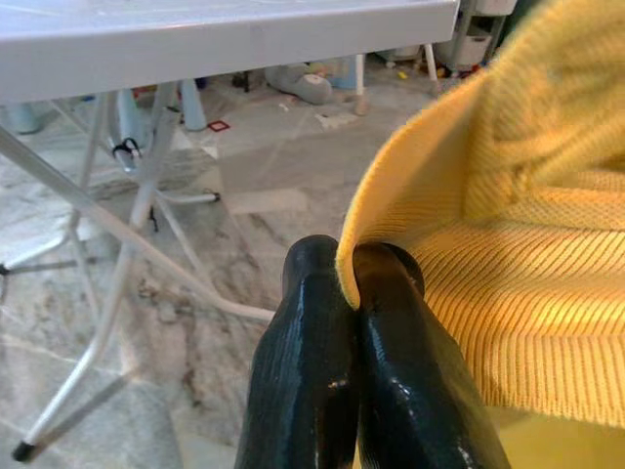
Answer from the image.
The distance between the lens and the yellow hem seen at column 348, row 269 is 6.8 centimeters.
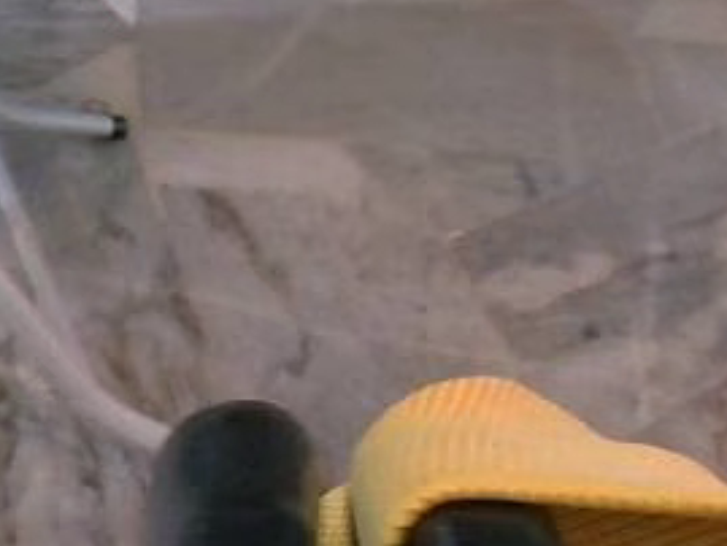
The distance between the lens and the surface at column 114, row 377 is 99.8 centimeters.
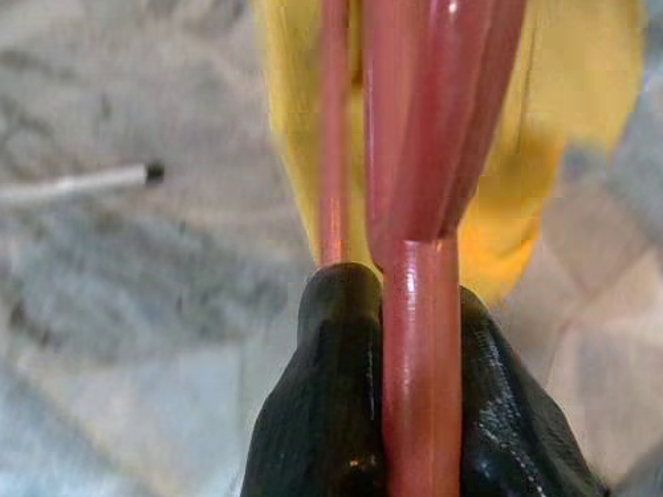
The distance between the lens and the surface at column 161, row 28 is 103.8 centimeters.
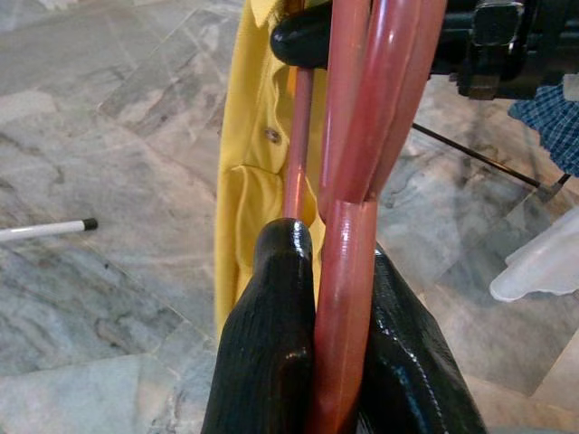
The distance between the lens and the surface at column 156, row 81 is 117.6 centimeters.
